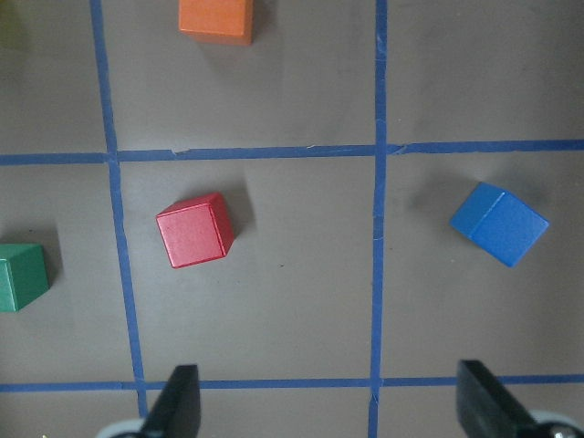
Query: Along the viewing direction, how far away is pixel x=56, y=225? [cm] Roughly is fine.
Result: Around 41 centimetres
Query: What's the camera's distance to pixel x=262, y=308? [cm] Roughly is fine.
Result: Around 43 centimetres
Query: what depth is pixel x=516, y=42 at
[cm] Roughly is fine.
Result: Around 36 centimetres
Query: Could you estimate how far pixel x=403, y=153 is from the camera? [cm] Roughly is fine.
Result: Around 39 centimetres
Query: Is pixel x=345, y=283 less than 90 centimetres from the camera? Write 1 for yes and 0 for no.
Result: 1
